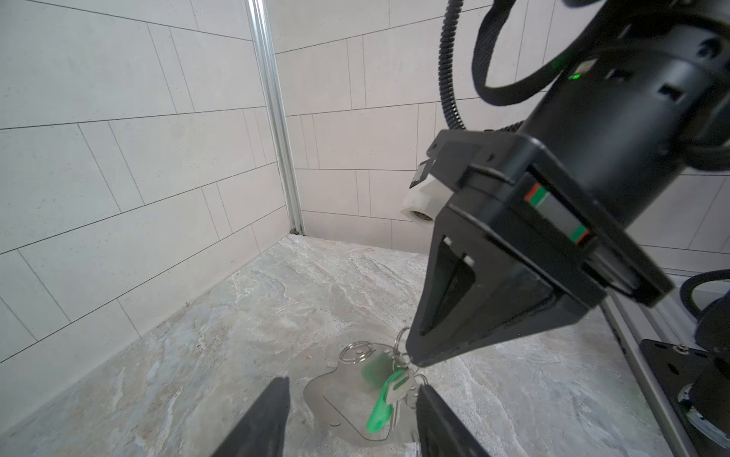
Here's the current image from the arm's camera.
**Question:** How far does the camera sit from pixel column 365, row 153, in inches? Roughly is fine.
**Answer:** Approximately 26 inches.

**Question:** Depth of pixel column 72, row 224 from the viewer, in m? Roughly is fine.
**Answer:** Around 0.38 meters.

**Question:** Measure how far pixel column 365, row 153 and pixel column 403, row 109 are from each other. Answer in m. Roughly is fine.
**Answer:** Roughly 0.13 meters in a straight line.

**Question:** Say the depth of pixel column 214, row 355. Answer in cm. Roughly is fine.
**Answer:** Looks like 41 centimeters.

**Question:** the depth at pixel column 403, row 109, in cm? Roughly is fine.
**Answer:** Maybe 57 centimeters.

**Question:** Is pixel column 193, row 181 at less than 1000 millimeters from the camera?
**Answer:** yes

